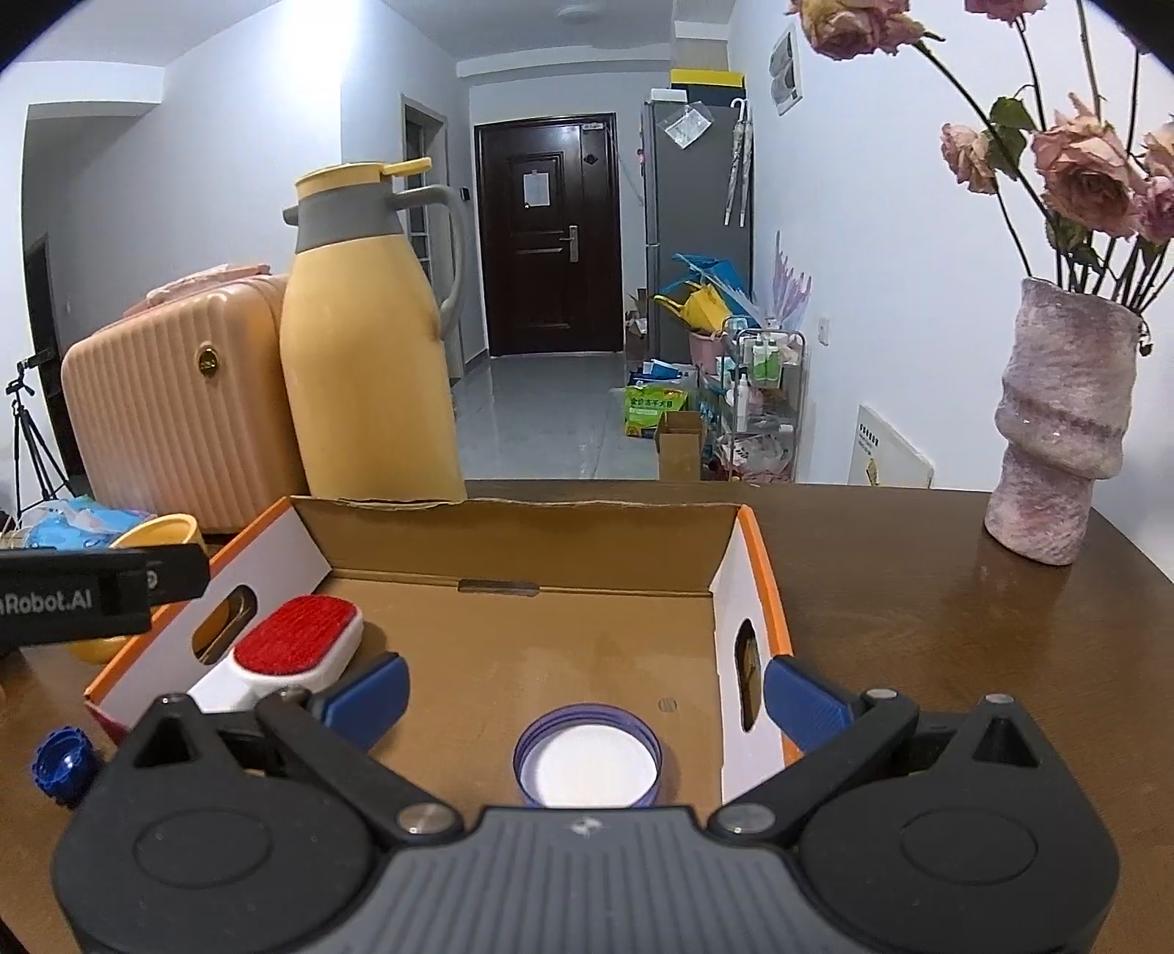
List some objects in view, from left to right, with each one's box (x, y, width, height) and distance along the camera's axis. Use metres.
pink suitcase: [62, 266, 245, 268], 0.372 m
yellow cup: [69, 514, 138, 152], 0.335 m
cardboard box: [87, 499, 710, 321], 0.351 m
red and white brush: [189, 595, 174, 118], 0.250 m
yellow thermos jug: [280, 159, 189, 342], 0.359 m
purple round lid: [513, 703, 150, 104], 0.238 m
gray refrigerator: [643, 102, 111, 261], 2.364 m
cardboard box: [655, 411, 49, 70], 2.020 m
pink rose: [941, 124, 56, 70], 0.288 m

